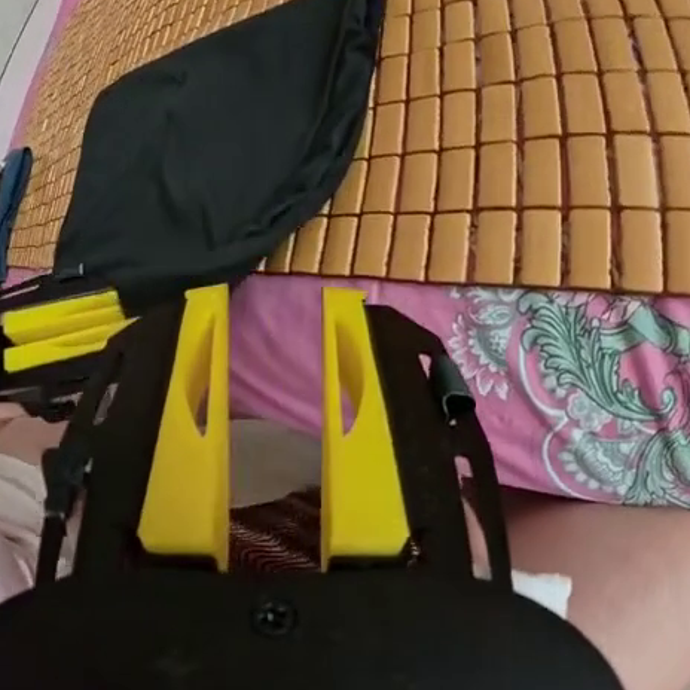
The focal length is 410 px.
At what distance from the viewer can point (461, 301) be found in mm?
252

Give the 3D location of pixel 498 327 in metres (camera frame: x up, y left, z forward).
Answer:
(0.008, -0.091, 0.239)

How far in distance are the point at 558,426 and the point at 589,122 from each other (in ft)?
0.581

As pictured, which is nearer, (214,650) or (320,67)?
(214,650)

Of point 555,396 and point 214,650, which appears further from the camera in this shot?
point 555,396

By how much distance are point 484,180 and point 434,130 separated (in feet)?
0.182

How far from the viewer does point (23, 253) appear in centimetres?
71.0

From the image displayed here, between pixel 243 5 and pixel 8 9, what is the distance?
1269mm

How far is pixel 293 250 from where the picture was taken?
32.0 centimetres

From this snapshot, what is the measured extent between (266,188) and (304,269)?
83 mm

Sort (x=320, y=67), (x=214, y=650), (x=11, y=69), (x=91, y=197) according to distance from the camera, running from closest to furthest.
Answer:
(x=214, y=650), (x=320, y=67), (x=91, y=197), (x=11, y=69)

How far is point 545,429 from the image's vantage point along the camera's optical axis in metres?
0.232

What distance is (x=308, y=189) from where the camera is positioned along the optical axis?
299mm

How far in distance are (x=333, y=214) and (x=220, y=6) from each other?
1.355 ft

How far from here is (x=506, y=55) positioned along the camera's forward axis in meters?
0.235

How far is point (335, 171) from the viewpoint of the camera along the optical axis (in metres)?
0.292

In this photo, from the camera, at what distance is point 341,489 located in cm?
7.0

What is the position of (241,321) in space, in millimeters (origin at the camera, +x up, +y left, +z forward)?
(19, 87, 344)

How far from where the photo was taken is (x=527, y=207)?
0.228 m

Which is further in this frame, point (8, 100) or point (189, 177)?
point (8, 100)

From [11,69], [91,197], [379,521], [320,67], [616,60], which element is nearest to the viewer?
[379,521]

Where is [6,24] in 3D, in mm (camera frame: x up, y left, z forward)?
(1060, 1106, 799)

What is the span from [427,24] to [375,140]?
112mm
